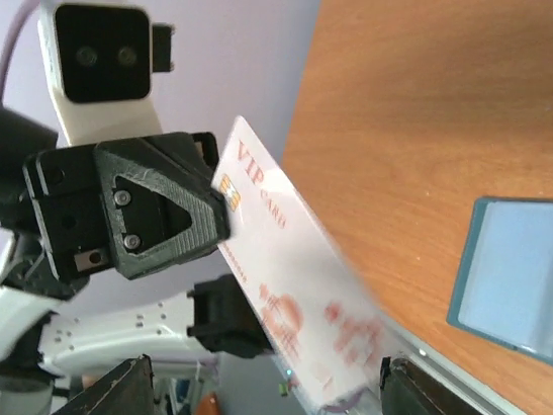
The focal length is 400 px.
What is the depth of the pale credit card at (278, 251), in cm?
12.6
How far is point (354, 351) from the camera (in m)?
0.109
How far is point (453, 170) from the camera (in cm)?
34.6
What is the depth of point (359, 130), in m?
0.490
